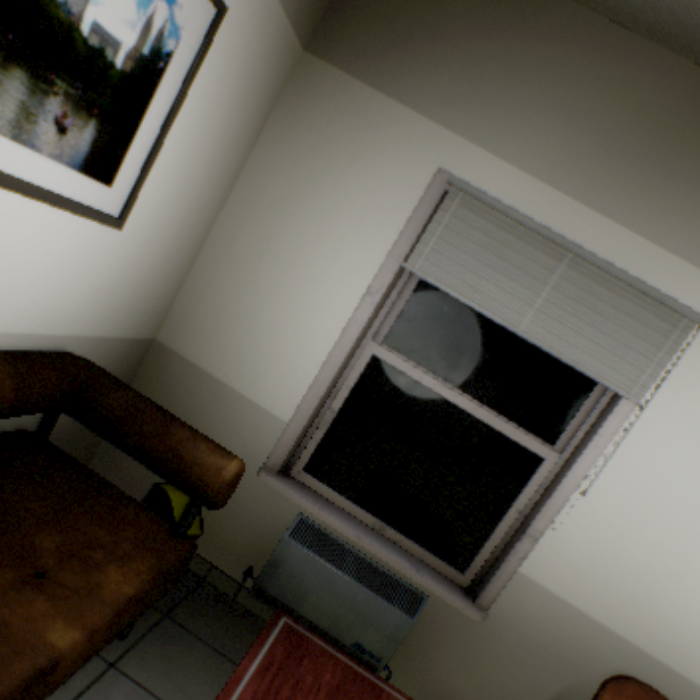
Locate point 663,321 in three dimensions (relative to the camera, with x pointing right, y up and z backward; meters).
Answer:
(1.39, 0.10, -2.97)

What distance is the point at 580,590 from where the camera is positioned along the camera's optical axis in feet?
9.99

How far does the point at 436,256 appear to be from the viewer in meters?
3.13

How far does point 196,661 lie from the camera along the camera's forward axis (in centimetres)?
265

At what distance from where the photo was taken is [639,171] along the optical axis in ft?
9.97

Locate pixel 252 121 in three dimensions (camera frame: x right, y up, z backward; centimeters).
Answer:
(-48, 106, -315)

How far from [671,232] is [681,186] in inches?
7.7

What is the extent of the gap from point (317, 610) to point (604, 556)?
4.70 ft

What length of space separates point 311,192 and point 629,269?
1535 mm

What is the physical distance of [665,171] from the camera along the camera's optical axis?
302 cm

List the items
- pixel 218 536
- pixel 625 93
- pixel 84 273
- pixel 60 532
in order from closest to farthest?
pixel 60 532, pixel 84 273, pixel 625 93, pixel 218 536

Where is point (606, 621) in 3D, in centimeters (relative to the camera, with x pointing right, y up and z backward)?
(124, -134, -303)

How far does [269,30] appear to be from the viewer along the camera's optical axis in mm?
2875

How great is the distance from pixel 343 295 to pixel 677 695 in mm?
2534

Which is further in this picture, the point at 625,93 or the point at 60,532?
the point at 625,93

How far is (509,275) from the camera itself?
308 cm

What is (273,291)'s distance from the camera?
3.29 m

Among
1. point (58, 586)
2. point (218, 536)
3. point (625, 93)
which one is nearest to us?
point (58, 586)

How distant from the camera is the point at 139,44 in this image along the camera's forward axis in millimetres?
2136

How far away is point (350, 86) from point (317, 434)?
5.62 ft

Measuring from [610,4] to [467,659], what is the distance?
3.05 metres

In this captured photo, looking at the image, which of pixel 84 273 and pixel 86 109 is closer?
pixel 86 109

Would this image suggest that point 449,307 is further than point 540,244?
Yes
